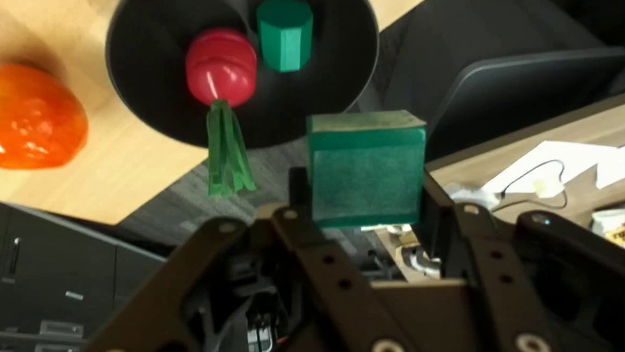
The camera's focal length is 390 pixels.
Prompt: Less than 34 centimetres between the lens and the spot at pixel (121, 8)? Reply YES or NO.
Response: YES.

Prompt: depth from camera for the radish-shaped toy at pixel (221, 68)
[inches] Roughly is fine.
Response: Approx. 11 inches.

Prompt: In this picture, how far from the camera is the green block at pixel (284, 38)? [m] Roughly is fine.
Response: Approx. 0.27 metres.

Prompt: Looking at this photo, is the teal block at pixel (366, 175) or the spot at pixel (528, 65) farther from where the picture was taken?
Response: The spot at pixel (528, 65).

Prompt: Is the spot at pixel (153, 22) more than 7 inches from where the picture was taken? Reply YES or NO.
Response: YES.

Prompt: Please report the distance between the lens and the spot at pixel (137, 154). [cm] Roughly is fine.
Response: Approx. 40 centimetres.

